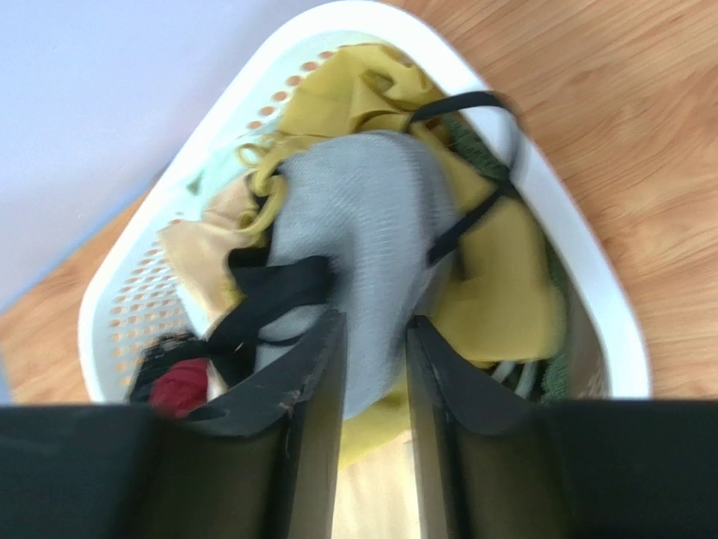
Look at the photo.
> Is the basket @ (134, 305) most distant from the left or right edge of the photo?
right
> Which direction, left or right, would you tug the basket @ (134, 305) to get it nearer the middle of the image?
right
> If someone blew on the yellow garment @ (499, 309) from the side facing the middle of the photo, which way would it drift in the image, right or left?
right
